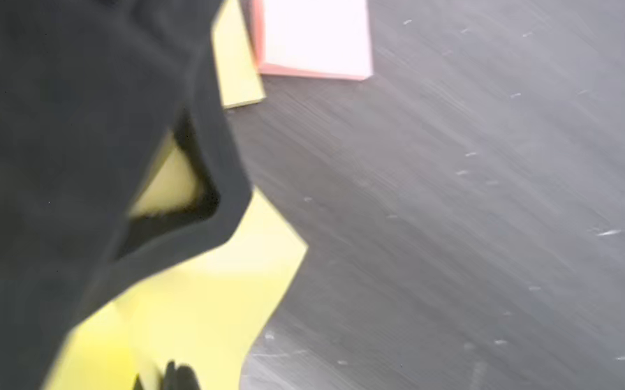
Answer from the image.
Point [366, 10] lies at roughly 32.9 centimetres from the camera.
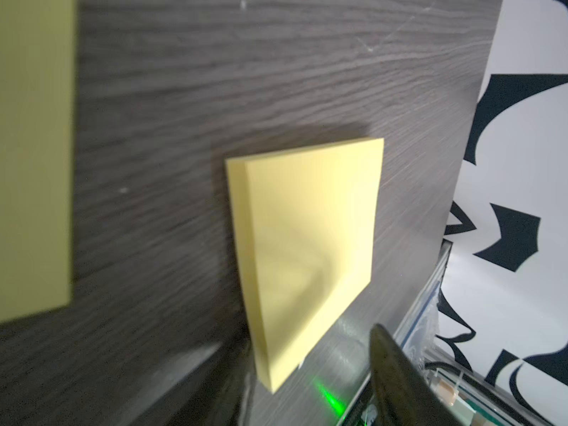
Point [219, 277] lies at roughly 8.0 centimetres from the camera.
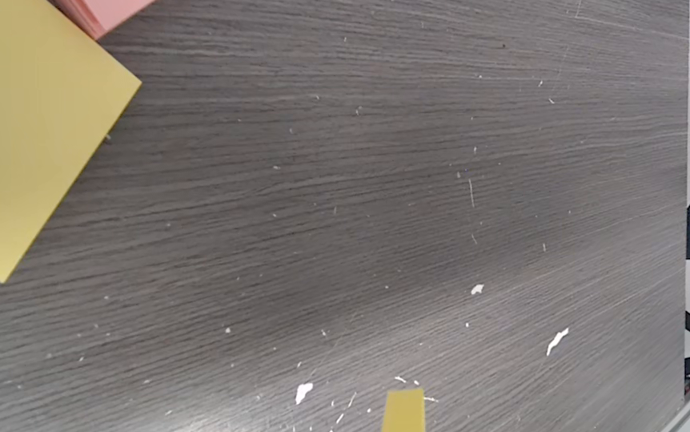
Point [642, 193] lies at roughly 48.9 centimetres from the camera.
